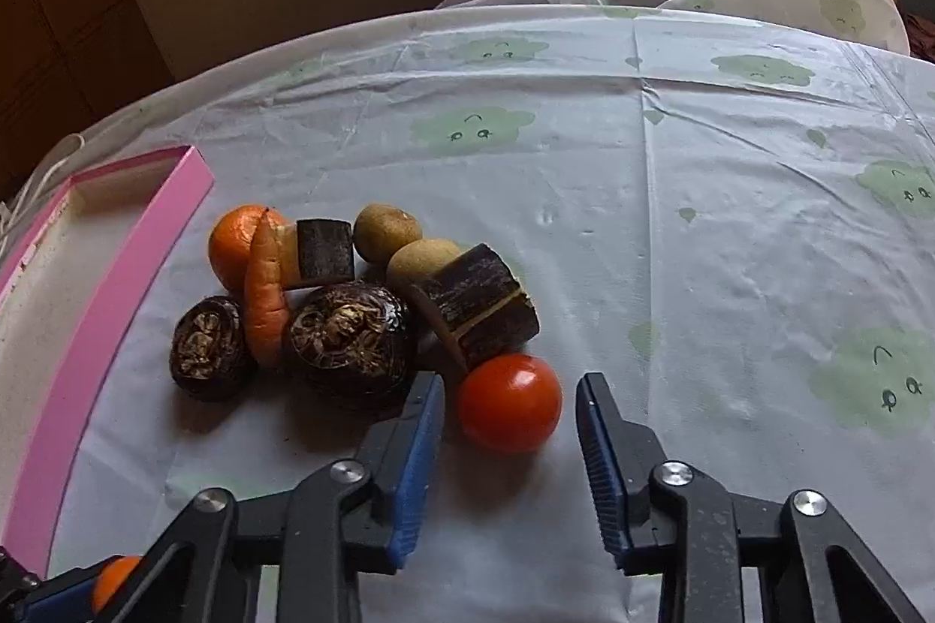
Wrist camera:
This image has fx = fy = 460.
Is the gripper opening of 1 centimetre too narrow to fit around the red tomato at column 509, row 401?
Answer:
Yes
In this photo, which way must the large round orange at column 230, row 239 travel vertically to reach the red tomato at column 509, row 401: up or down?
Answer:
Down
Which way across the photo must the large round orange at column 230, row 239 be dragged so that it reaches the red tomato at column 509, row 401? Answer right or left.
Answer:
Right
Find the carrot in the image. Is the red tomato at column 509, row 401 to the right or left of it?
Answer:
Right
